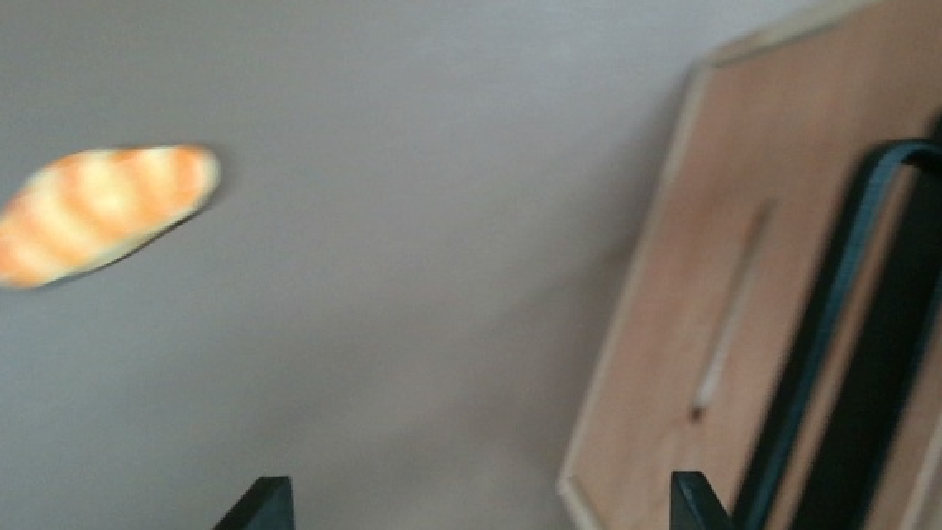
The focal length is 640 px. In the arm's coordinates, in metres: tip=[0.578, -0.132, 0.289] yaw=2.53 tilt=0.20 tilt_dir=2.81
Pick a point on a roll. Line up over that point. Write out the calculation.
Roll: pixel (99, 215)
Where the gripper would land: (427, 282)
Error right in the picture ≈ -0.187 m
Error up in the picture ≈ 0.052 m
Picture right, in the arm's axes = (cos(yaw), sin(yaw)) = (cos(2.53), sin(2.53)) = (-0.819, 0.574)
Picture up, in the arm's axes = (-sin(yaw), cos(yaw)) = (-0.574, -0.819)
Move = error right × picture right + error up × picture up = -0.187 × (-0.819, 0.574) + 0.052 × (-0.574, -0.819) = (0.123, -0.150) m
New position = tip + move = (0.578, -0.132) + (0.123, -0.150) = (0.701, -0.282) m
Length of the move = √(0.123² + (-0.150)²) = 0.194 m
Lined up before the move (within 0.02 m)? 0.194 ≥ 0.02, so no
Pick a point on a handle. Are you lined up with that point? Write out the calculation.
Handle: pixel (868, 357)
Where the gripper would land: (427, 282)
Error right in the picture ≈ 0.134 m
Error up in the picture ≈ 0.010 m (measured in the arm's xy plane; from this camera angle, the point appears below the landing spot)
Picture right, in the arm's axes = (cos(yaw), sin(yaw)) = (cos(2.53), sin(2.53)) = (-0.819, 0.574)
Picture up, in the arm's axes = (-sin(yaw), cos(yaw)) = (-0.574, -0.819)
Move = error right × picture right + error up × picture up = 0.134 × (-0.819, 0.574) + 0.010 × (-0.574, -0.819) = (-0.115, 0.069) m
New position = tip + move = (0.578, -0.132) + (-0.115, 0.069) = (0.463, -0.063) m
Length of the move = √((-0.115)² + 0.069²) = 0.134 m
Lined up (within 0.02 m)? 0.134 ≥ 0.02, so no
